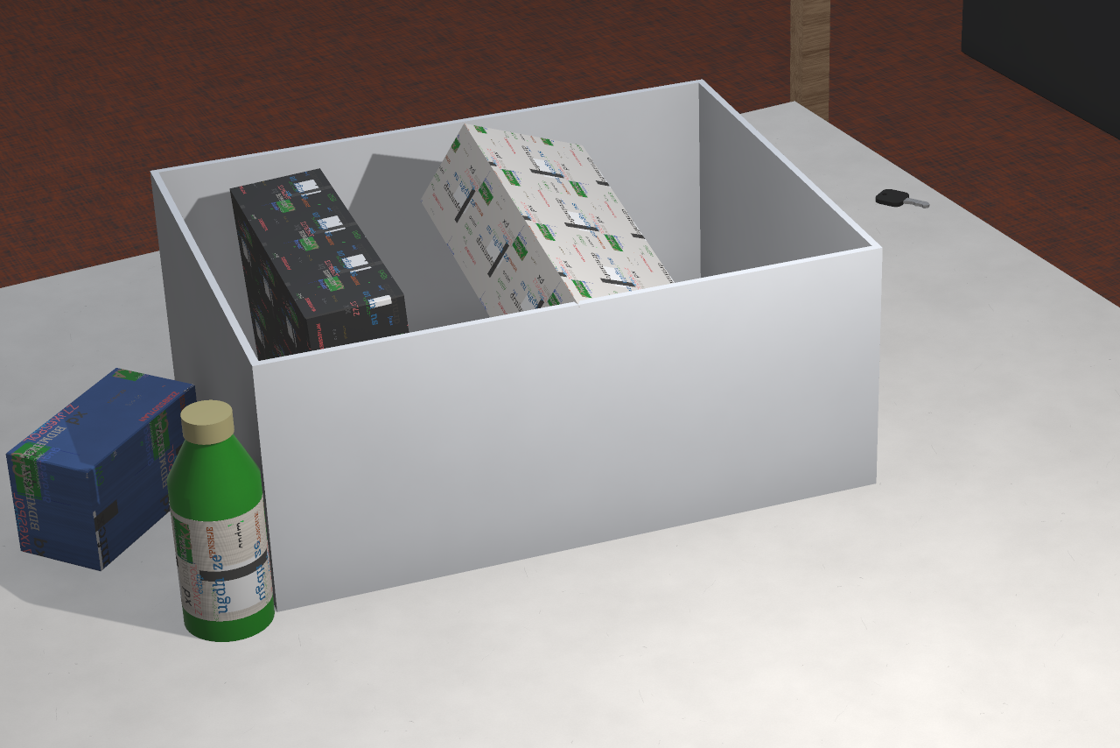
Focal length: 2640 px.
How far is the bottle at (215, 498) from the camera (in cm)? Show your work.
True size ≈ 14.9 cm
Edge pixels: (204, 400), (232, 640)
Apparent size = √((232 - 204)² + (640 - 400)²) = 242 px
Depth = focal length × true size / apparent size = 2640 × 14.9 / 242 = 162.5 cm
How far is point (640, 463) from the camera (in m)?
1.649
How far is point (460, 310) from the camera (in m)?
1.901
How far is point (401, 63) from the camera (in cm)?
427.4
